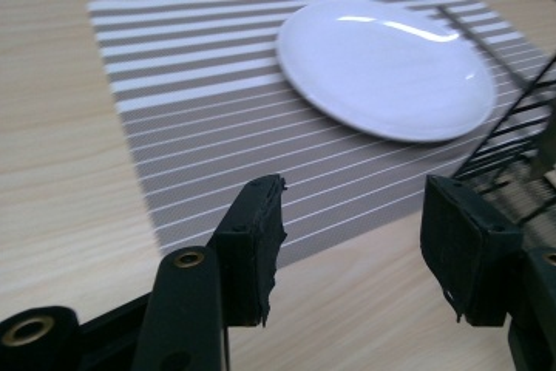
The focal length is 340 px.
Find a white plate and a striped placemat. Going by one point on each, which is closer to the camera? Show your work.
White plate: at (388, 71), depth ≈ 31.3 cm
Striped placemat: at (223, 127), depth ≈ 24.6 cm
Compare the depths: 24.6 < 31.3
Closer to the camera: striped placemat
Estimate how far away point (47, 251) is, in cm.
17.7
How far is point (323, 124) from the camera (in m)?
0.265
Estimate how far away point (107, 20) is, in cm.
29.6
